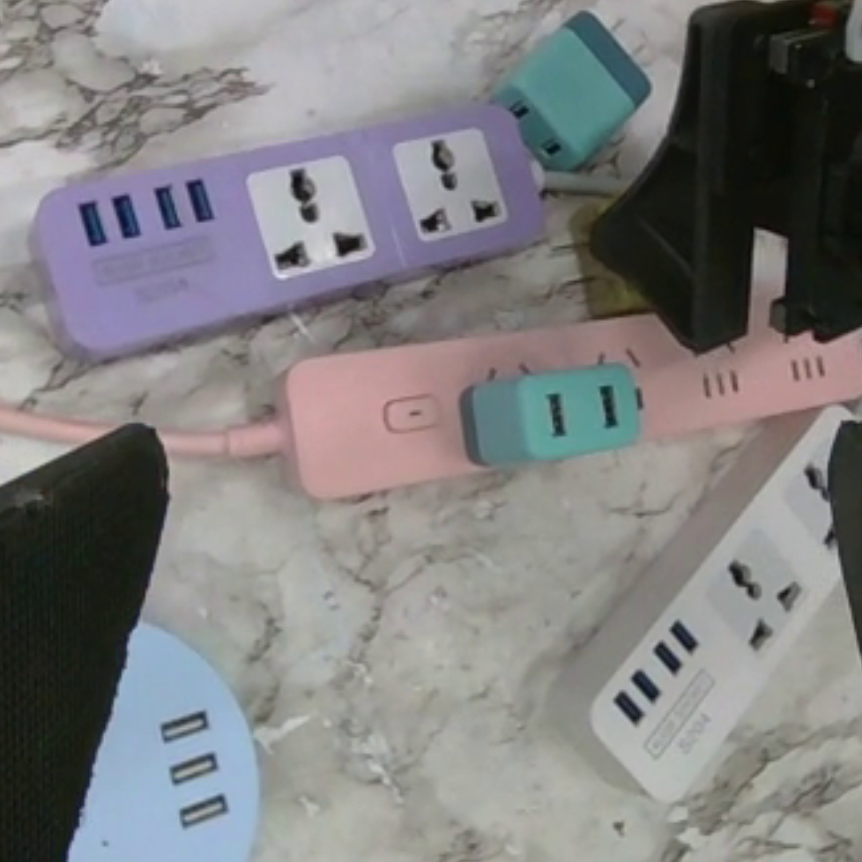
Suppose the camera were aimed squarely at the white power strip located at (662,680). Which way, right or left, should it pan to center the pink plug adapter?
Left.
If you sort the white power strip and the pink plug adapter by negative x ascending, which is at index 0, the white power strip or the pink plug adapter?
The white power strip.
